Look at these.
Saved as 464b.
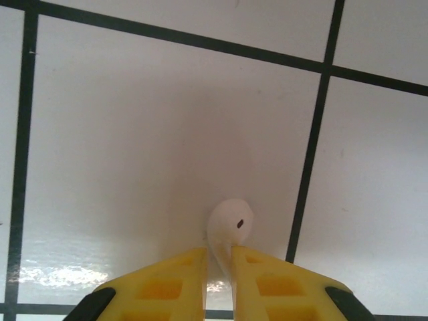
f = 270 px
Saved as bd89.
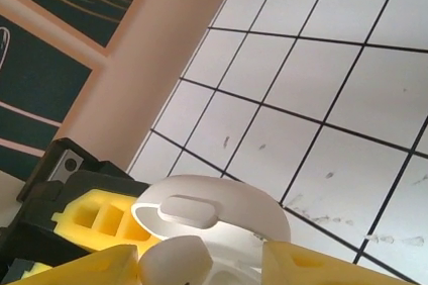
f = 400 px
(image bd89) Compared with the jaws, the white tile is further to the right in the image.
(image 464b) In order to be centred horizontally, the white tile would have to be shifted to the right.
